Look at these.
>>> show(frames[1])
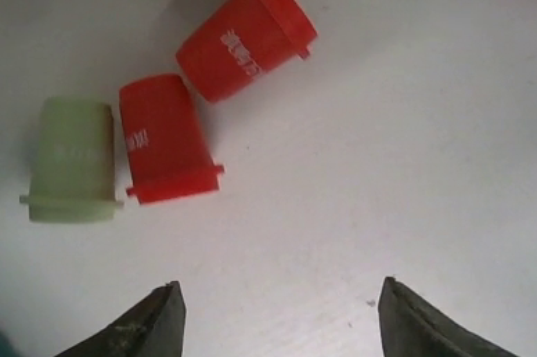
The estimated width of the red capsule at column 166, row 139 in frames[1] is 27 mm.
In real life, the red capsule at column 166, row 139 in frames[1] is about 42 mm long.
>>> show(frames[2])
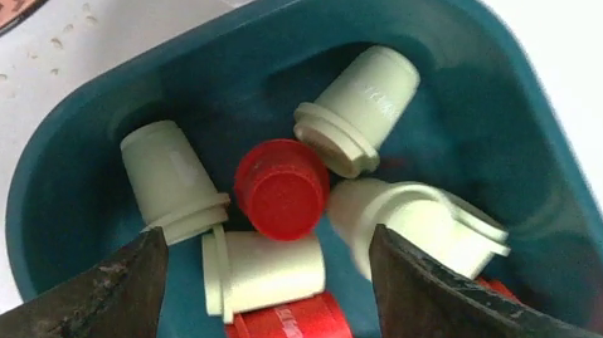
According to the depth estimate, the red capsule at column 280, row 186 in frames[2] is 160 mm from the camera.
